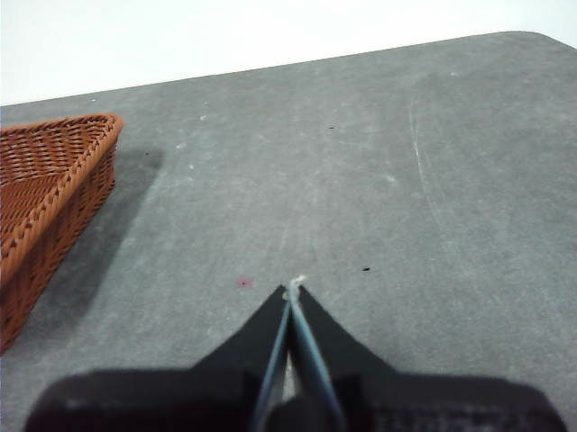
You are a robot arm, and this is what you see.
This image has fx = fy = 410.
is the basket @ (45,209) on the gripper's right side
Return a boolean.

false

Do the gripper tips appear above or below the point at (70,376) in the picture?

above

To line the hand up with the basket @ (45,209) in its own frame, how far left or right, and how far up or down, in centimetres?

17.8 centimetres to the left / 2.9 centimetres down

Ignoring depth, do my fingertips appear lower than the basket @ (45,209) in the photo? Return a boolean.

true

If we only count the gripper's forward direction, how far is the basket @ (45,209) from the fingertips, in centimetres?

~15.8 centimetres

